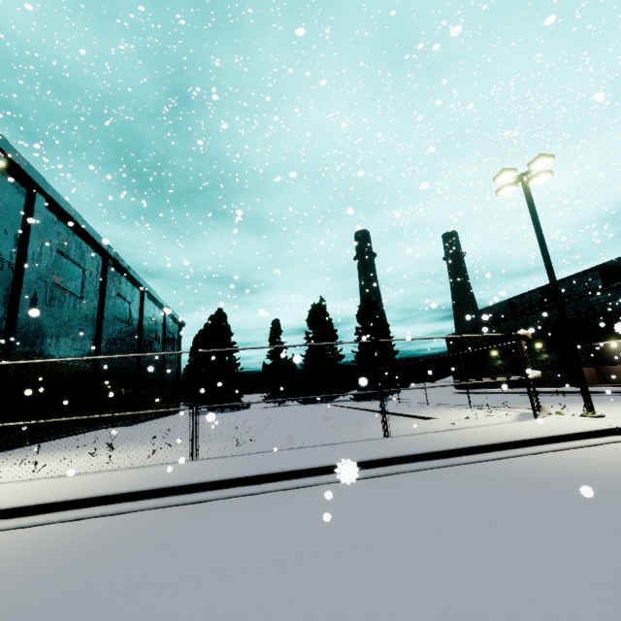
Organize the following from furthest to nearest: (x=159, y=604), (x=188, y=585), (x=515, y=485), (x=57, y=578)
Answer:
(x=515, y=485), (x=57, y=578), (x=188, y=585), (x=159, y=604)

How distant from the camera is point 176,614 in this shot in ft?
9.16

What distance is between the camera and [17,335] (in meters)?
17.4

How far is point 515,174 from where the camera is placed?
13094 mm

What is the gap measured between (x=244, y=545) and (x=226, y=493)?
220cm

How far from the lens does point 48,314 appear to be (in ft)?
68.2

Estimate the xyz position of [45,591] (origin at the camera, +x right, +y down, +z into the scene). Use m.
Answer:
(-2.83, 3.00, 3.31)

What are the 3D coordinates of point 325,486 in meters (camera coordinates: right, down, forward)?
(0.29, 3.45, 6.09)

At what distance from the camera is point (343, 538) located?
3943 mm

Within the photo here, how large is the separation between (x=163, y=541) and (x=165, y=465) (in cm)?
427

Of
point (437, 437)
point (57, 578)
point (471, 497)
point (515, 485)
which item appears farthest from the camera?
point (437, 437)

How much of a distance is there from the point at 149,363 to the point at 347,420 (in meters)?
33.7

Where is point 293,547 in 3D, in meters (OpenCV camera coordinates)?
(-0.21, 2.92, 3.83)

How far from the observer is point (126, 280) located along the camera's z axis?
112 ft

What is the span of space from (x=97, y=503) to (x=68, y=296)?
900 inches

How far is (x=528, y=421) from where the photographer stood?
10242mm

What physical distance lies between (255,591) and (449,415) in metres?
12.6

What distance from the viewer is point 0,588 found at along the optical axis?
346cm

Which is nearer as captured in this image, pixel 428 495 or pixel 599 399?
pixel 428 495

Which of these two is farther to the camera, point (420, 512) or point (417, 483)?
point (417, 483)

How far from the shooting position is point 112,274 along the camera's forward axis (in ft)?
101

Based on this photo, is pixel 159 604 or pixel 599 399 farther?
pixel 599 399

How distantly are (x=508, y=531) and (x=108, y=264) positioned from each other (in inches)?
1319
